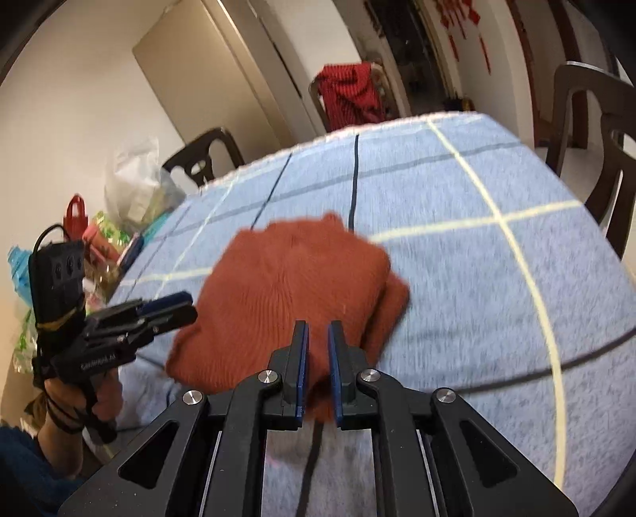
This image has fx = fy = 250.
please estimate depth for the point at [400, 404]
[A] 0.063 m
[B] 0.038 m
A
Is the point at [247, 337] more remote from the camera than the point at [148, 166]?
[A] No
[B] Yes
A
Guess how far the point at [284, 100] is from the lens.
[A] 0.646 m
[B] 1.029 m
B
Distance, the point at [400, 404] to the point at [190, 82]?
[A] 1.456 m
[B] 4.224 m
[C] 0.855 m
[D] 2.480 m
A
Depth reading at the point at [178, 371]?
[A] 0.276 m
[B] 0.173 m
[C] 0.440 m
B
